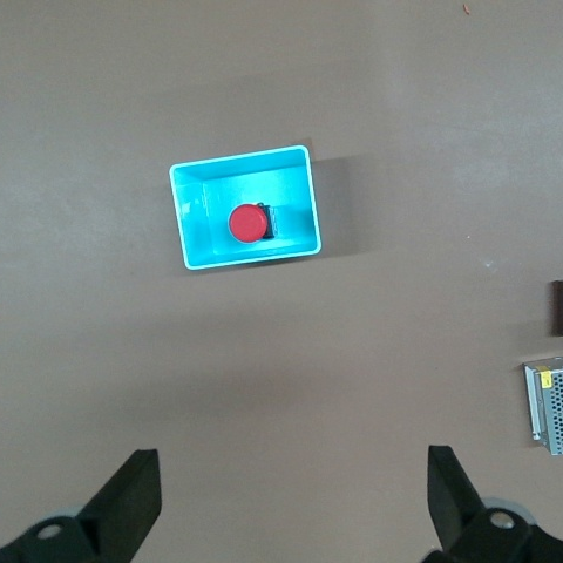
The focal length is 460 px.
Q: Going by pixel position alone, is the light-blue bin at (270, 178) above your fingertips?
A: Yes
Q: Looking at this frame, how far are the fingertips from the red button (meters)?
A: Approximately 0.331 m
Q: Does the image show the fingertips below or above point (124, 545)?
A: Above
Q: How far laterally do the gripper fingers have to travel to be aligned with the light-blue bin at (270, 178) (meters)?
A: Left 0.054 m
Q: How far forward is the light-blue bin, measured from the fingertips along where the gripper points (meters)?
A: Approximately 0.380 m
